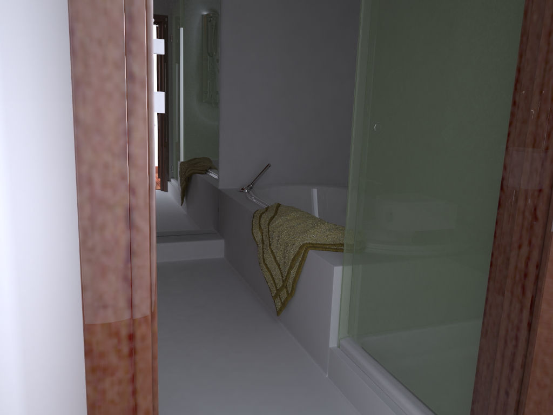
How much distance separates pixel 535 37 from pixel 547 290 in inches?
18.5

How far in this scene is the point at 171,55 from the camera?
3.09 metres

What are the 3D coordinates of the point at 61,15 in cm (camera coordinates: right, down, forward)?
(-25, -22, 55)

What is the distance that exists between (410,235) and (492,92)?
49 cm

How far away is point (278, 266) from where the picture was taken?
225 cm

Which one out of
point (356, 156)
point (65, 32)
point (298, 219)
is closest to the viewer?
point (65, 32)

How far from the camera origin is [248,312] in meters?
2.45

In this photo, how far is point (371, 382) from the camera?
1.62 meters

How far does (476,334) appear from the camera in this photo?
3.97 ft

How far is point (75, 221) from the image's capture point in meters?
0.60

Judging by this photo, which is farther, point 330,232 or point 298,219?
point 298,219

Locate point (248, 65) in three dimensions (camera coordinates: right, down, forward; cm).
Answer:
(-19, -98, 330)

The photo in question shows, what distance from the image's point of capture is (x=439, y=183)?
1317 mm

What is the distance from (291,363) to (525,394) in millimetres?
1157

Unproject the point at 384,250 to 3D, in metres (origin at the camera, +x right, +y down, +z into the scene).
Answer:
(0.36, 0.14, 1.58)

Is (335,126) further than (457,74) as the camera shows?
Yes

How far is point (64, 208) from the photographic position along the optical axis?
0.59m

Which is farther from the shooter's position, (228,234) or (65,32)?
(228,234)

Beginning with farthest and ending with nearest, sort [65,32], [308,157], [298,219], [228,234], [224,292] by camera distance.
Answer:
[308,157] > [228,234] > [224,292] > [298,219] > [65,32]

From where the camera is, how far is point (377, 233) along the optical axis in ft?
5.30

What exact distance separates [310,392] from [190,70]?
87.0 inches

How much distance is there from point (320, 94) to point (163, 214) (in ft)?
4.68

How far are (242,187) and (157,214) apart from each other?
0.61 metres
